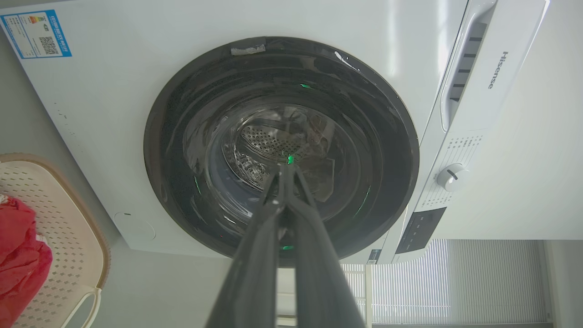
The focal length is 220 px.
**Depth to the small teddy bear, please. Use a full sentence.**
The camera can't see the small teddy bear from here.

**Estimate the true distance between the basket seen at [68, 228] and pixel [196, 171]. Tell me briefly.**
Looks like 0.238 metres.

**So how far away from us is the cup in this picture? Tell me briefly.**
I don't see the cup anywhere in the frame.

